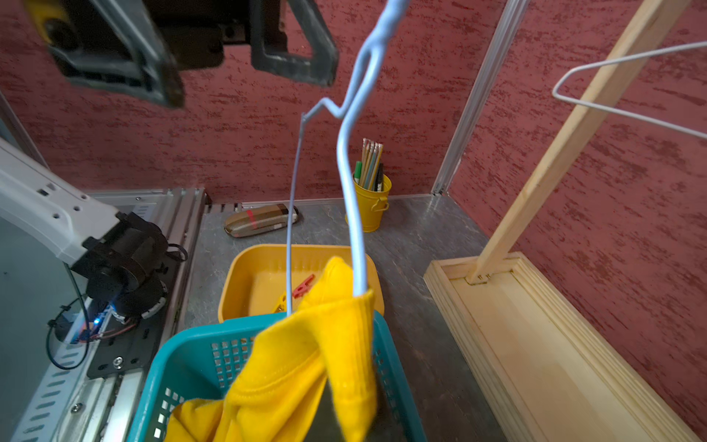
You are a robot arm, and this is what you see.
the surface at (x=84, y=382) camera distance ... 314 mm
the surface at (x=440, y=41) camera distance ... 585 mm
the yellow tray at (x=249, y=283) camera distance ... 449 mm
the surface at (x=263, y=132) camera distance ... 595 mm
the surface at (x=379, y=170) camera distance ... 588 mm
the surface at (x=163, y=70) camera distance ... 69 mm
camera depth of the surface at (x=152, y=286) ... 376 mm
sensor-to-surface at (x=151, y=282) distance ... 371 mm
